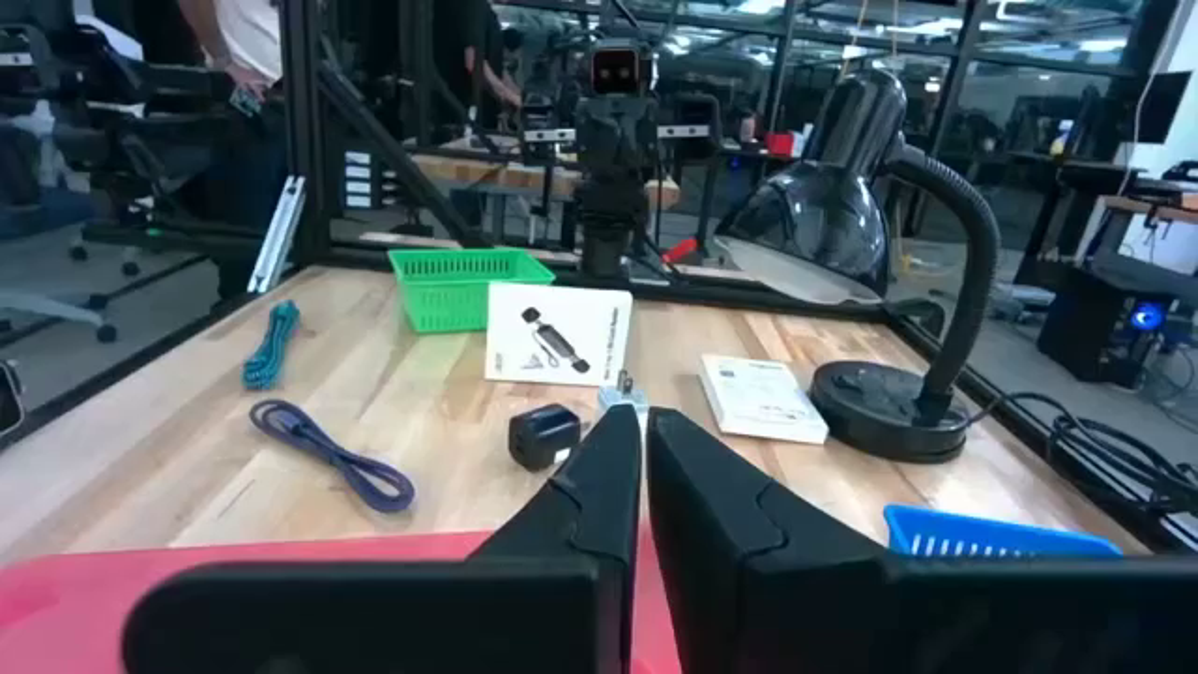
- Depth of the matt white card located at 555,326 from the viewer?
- 0.504 m
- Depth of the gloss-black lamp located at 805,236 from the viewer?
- 0.410 m
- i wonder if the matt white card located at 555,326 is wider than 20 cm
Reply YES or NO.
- NO
